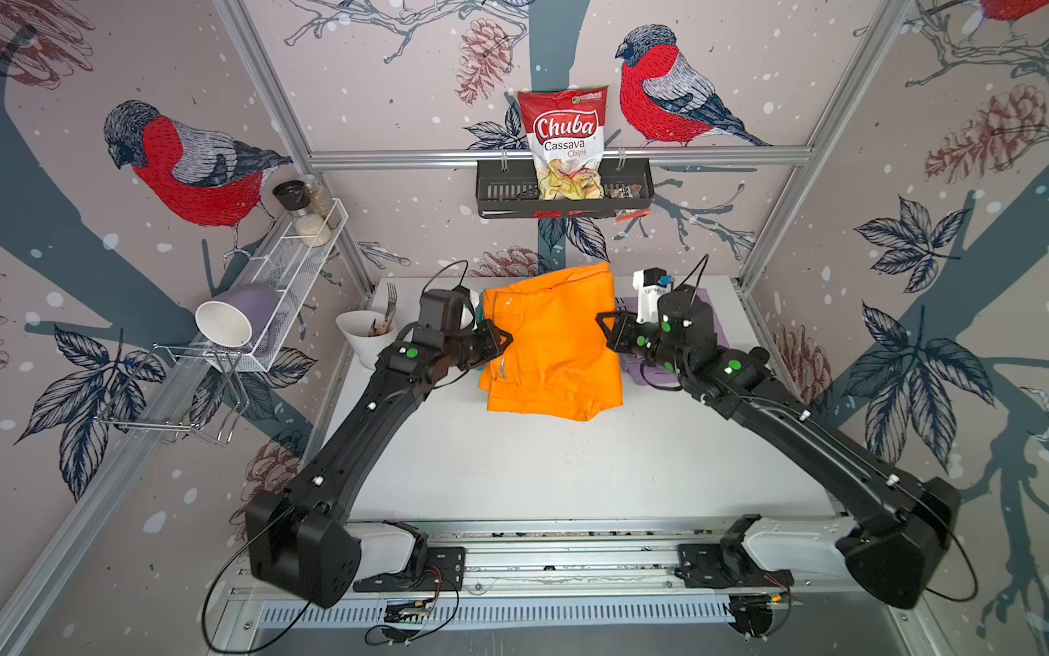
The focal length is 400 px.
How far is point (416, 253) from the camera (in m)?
1.212
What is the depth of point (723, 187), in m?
1.059
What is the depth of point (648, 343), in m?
0.612
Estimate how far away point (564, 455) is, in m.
0.898
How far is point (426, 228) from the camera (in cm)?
114.3
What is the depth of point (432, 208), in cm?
110.0
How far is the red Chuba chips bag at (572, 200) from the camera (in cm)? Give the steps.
Actual size ≈ 13.4 cm
Opposite edges: (542, 201), (602, 199)
Size in pixels = sqrt((602 - 542)^2 + (201 - 199)^2) = 60 px
Depth = focal length * actual size / size in pixels = 400 * 13.4 / 60 = 89.3 cm
